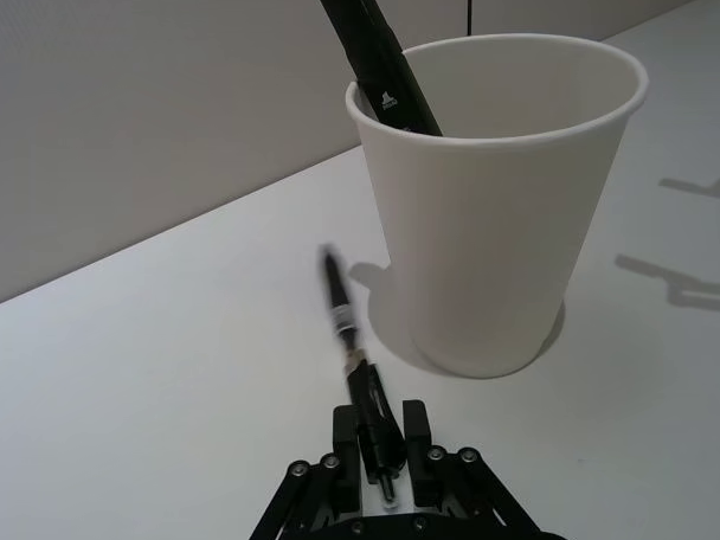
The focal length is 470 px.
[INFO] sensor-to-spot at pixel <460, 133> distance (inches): 7.6
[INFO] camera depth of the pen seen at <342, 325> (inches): 9.0
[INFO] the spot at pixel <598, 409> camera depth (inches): 7.0
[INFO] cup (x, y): <503, 224>
